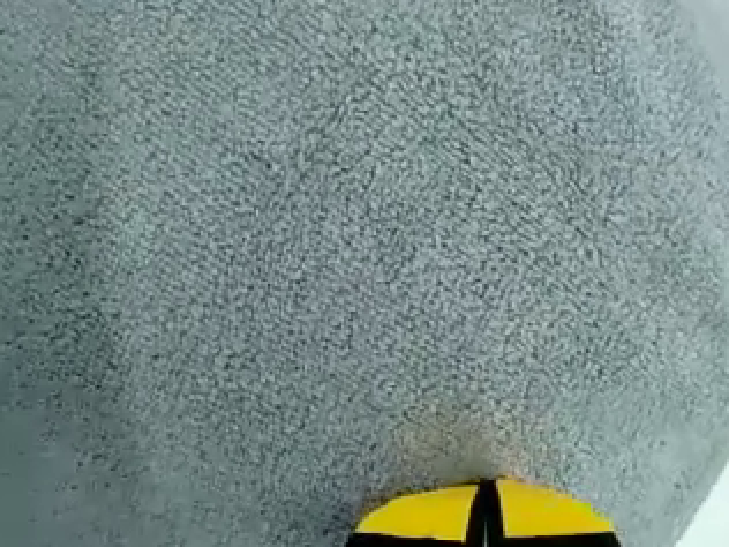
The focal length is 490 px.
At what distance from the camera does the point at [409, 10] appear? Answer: 10.2 cm
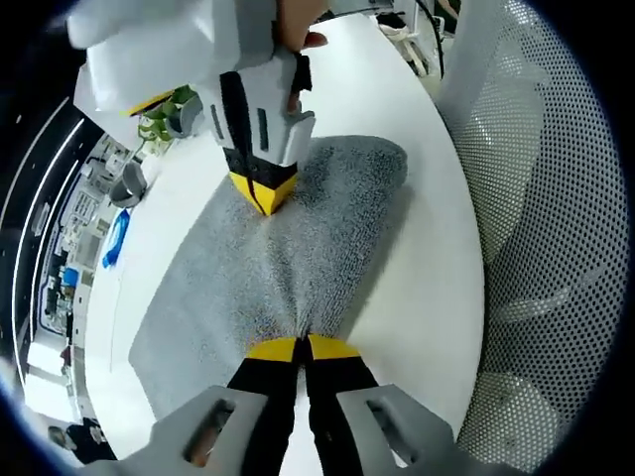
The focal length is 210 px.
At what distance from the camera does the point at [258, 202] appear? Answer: 16.2 cm
